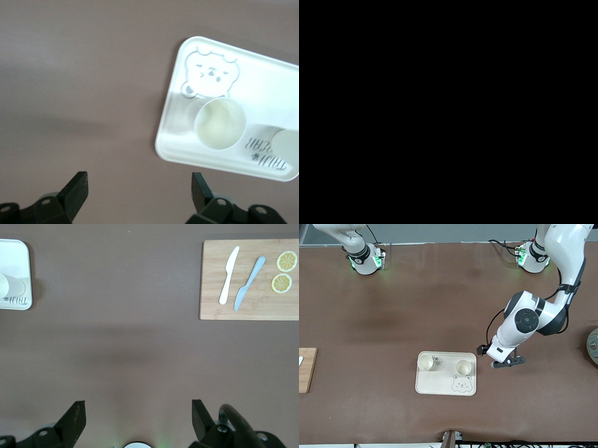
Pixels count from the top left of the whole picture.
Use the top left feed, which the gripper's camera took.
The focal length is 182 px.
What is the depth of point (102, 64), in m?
0.299
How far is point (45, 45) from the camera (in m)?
0.285
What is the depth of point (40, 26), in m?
0.279
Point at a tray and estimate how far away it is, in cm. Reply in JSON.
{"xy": [261, 88], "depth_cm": 33.4}
